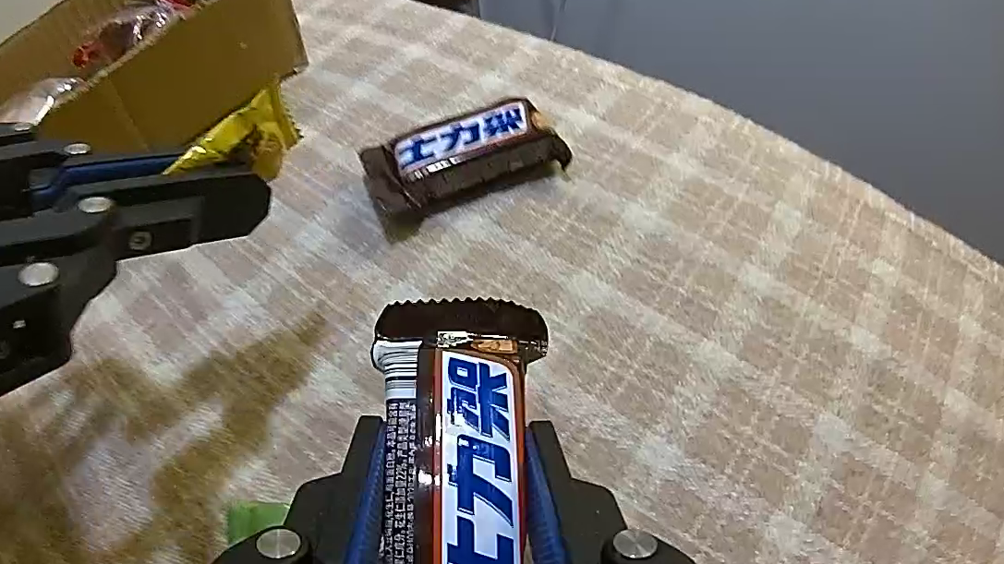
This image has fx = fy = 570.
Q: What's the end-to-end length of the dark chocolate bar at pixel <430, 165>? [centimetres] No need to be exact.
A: 7 centimetres.
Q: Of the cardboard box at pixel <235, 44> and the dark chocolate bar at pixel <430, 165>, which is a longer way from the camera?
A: The cardboard box.
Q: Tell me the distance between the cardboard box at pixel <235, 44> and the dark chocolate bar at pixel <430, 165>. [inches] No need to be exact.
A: 5 inches.
